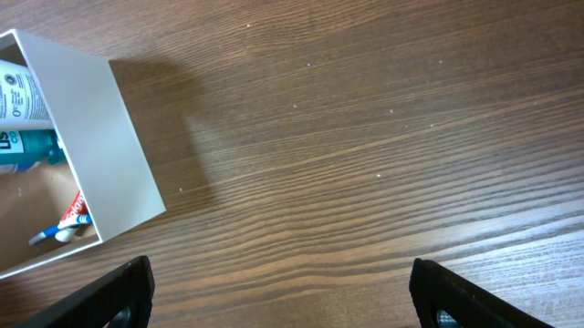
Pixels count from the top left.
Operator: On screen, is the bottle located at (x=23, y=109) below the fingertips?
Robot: No
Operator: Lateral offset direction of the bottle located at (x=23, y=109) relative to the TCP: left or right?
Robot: Left
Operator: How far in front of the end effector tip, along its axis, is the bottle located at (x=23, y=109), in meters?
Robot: About 0.158 meters
